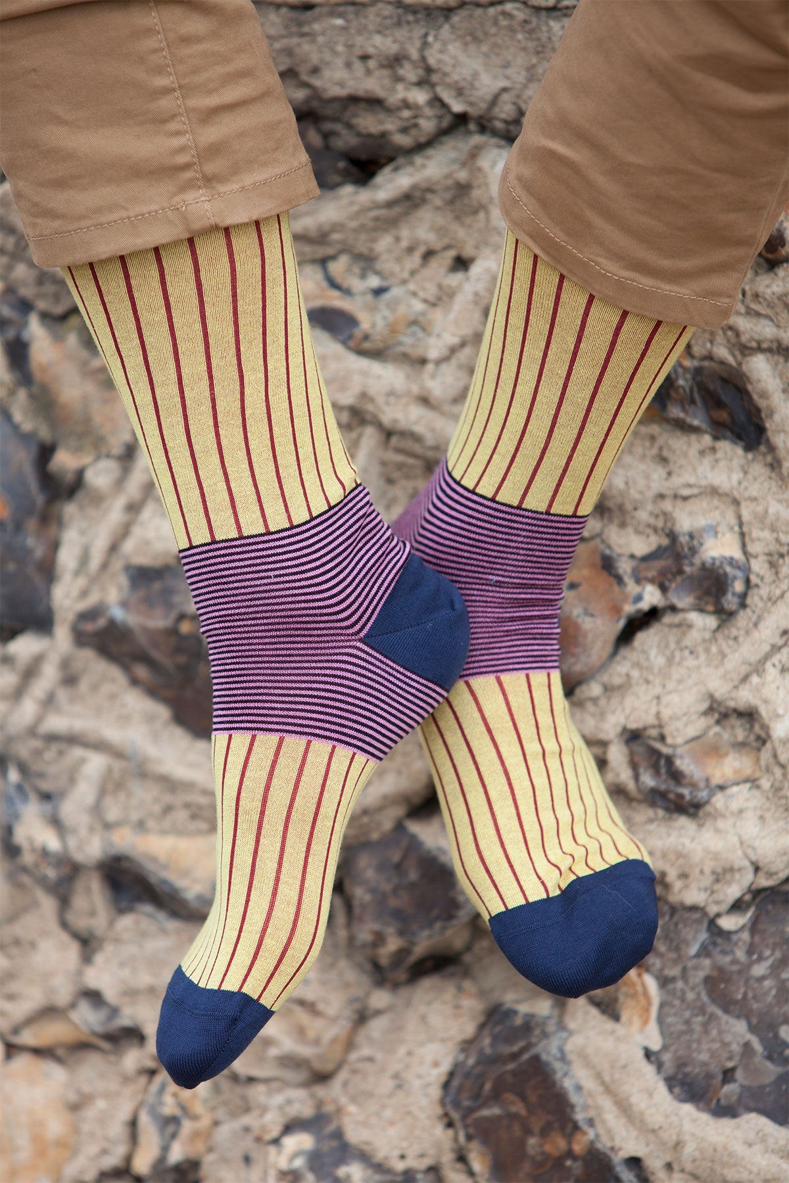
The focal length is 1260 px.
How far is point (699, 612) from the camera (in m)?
0.746
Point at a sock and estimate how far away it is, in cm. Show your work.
Location: (269, 606)
Endpoints: (233, 227), (286, 996)
Size in pixels = sqrt((286 - 233)^2 + (996 - 227)^2) = 771 px
Physical size ≈ 39.2 cm
Distance from the camera = focal length * physical size / size in pixels = 1260 * 39.2 / 771 = 64.1 cm
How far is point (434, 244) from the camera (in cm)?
80.8
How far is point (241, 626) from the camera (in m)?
0.651
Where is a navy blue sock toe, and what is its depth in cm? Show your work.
Location: (583, 930)
Endpoints: (511, 962), (655, 898)
Size in pixels = sqrt((655 - 511)^2 + (962 - 898)^2) = 158 px
Physical size ≈ 8.0 cm
Distance from the camera = focal length * physical size / size in pixels = 1260 * 8.0 / 158 = 63.8 cm
